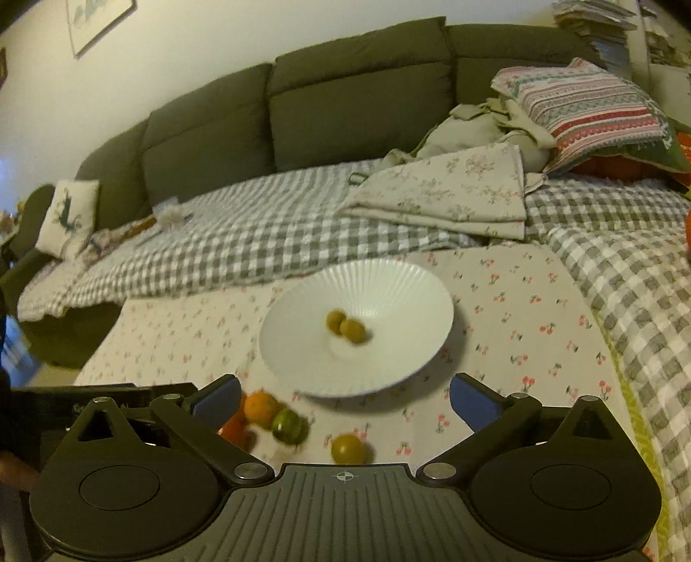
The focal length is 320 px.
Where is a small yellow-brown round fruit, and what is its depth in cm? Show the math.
Position in the image: (353, 330)
Endpoints: (342, 322), (365, 339)
Span in pixels = sqrt((365 - 342)^2 + (339 - 322)^2) = 29 px
True span: about 3.2 cm
Distance = focal length * true span / span in pixels = 320 * 3.2 / 29 = 35.3 cm
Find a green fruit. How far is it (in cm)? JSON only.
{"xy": [289, 428], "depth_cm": 27.2}
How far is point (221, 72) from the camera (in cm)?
98.5
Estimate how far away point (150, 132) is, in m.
1.021
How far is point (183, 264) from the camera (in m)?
0.563
